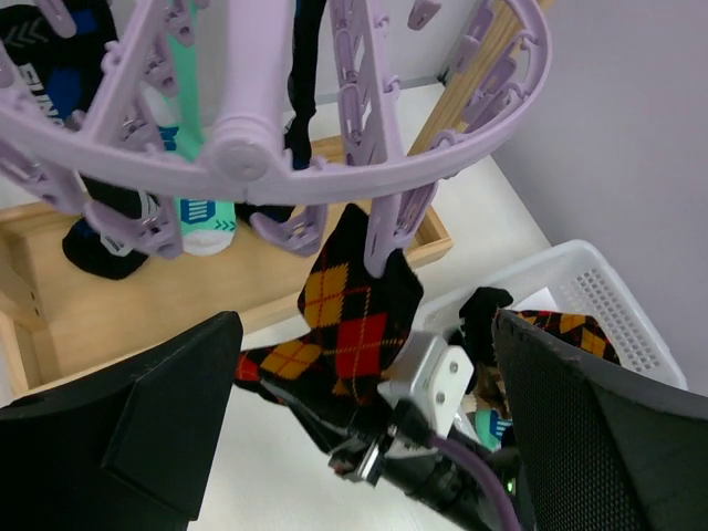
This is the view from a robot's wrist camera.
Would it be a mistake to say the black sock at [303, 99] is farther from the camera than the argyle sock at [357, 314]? no
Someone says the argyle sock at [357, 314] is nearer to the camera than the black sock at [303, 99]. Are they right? yes
